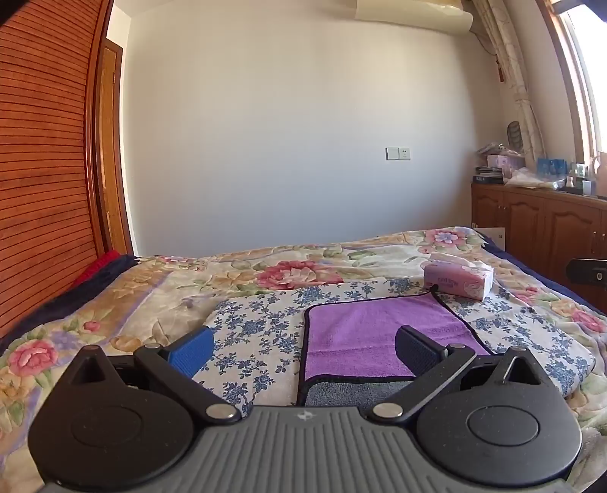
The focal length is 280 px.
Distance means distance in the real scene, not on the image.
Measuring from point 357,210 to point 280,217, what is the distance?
52.1 centimetres

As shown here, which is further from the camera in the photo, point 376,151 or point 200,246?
point 200,246

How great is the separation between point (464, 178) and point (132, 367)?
222.2cm

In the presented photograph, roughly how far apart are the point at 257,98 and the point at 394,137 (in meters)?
0.958

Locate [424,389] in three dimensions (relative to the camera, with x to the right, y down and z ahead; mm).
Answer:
(32, 35, 67)

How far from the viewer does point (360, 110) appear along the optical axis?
65.59 inches

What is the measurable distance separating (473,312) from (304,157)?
5.008 feet

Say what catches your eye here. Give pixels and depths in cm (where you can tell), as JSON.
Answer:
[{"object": "blue-flowered cloth", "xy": [262, 322], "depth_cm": 55.5}, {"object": "wooden headboard", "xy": [38, 190]}, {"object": "floral quilt", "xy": [152, 284], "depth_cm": 77.9}, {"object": "purple towel", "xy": [364, 334], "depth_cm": 47.1}, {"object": "pink tissue box", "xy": [459, 279], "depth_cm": 56.6}]

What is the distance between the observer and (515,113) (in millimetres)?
1472

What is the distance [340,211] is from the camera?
73.30 inches

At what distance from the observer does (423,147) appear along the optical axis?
68.56 inches

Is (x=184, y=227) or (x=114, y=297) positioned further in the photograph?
(x=184, y=227)

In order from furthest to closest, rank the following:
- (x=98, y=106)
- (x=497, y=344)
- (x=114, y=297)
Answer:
(x=98, y=106)
(x=114, y=297)
(x=497, y=344)

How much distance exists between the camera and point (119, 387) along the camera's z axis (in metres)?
0.061

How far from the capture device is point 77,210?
722mm

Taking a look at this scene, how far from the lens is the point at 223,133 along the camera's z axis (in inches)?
66.21

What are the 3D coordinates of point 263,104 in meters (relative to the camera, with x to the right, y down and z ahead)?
(-0.285, -1.040, 1.636)

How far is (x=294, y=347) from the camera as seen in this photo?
45.9cm
